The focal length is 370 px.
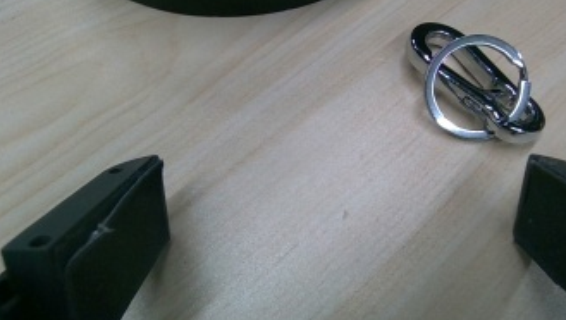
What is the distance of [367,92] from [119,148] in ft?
0.251

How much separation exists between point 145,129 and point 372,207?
7.0 cm

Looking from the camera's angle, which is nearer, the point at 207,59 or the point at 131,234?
the point at 131,234

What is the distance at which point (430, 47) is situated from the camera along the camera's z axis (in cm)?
12.0

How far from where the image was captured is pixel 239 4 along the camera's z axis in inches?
5.00

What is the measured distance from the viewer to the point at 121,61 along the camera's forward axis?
12.5 cm

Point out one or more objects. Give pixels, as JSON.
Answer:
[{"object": "split key ring", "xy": [475, 83]}]

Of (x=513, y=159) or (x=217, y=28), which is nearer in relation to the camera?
(x=513, y=159)

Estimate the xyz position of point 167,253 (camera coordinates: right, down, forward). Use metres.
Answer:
(-0.029, 0.024, 0.098)

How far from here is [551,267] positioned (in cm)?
7.5

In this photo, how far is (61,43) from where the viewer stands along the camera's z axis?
12.9 centimetres

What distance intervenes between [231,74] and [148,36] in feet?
0.111

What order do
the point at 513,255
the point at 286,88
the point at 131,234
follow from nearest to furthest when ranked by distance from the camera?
the point at 131,234, the point at 513,255, the point at 286,88

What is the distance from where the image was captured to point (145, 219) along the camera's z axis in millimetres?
77

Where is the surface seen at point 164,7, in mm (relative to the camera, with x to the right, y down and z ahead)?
(-42, -54, 133)

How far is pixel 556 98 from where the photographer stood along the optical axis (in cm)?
11.3

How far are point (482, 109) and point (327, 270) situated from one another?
2.51 inches

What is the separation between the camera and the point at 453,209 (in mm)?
100
